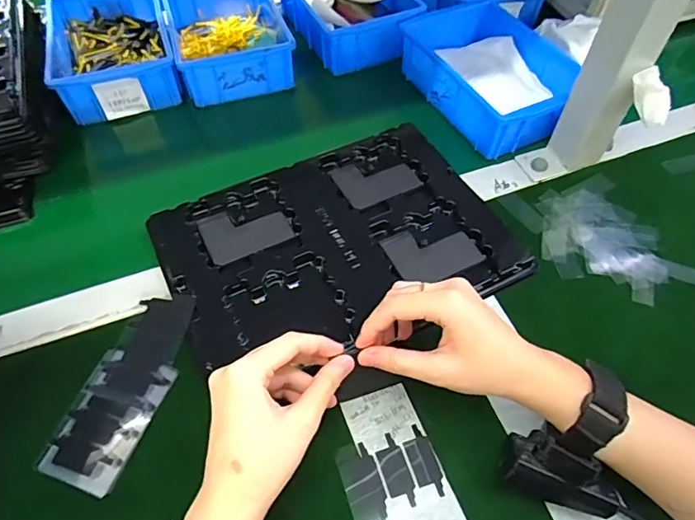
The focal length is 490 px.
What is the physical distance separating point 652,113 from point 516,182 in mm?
135

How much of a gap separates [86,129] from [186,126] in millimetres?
114

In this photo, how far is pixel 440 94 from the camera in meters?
0.567

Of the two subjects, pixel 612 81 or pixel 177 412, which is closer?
pixel 177 412

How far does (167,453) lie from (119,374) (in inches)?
3.18

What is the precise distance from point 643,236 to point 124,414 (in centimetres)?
49.9

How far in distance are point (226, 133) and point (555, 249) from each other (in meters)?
0.434

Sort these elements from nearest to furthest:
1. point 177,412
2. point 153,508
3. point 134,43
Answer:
point 153,508 → point 177,412 → point 134,43

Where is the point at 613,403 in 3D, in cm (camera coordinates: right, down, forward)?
(17.1, 9.3, 31.7)

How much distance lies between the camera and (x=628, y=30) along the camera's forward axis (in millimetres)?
401

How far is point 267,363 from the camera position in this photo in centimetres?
30.9

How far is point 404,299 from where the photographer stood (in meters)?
0.324

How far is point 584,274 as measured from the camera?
0.459m

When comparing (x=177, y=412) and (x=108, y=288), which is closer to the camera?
(x=177, y=412)

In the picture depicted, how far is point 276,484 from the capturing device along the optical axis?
290mm

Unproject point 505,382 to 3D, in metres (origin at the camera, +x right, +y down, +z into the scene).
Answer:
(0.102, 0.079, 0.318)

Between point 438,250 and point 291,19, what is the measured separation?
426 mm

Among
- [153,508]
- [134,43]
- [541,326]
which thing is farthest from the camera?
[134,43]

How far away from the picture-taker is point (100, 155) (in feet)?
2.011

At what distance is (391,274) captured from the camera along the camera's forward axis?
428 mm

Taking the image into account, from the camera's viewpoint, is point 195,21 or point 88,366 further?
point 195,21

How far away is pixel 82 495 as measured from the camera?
34.7 centimetres

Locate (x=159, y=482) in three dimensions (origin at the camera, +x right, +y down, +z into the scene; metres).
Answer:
(-0.134, 0.159, 0.352)
